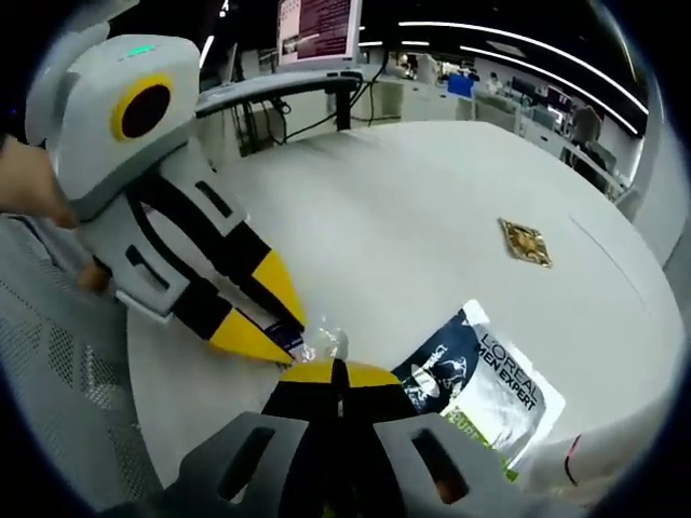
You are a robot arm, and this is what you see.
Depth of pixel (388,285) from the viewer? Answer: 162 millimeters
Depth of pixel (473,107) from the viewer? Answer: 1322 millimeters
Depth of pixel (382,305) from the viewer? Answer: 151 millimeters
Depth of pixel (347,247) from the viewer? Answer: 189 millimeters
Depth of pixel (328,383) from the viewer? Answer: 82 millimeters
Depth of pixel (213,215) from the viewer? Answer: 104 millimeters
